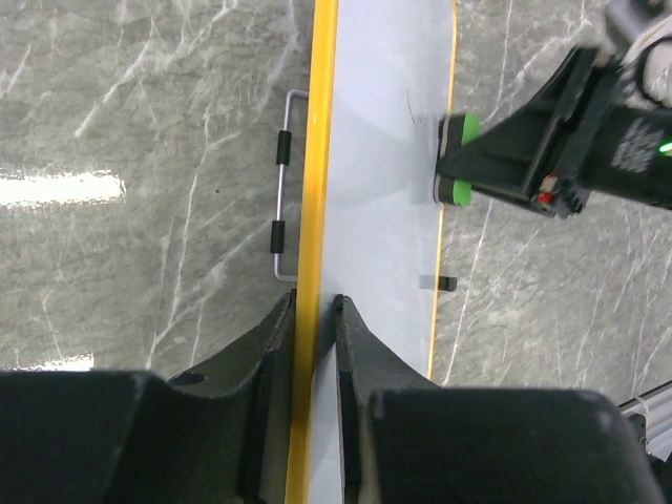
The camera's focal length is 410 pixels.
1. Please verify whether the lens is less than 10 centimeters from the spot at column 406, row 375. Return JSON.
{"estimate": true}
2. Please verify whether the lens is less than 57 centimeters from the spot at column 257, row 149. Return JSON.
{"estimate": true}
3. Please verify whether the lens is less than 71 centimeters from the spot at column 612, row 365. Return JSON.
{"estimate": true}
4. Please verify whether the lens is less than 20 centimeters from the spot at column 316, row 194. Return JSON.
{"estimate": true}
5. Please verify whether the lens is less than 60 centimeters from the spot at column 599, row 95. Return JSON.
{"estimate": true}
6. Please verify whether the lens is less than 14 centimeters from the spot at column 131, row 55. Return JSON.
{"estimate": false}
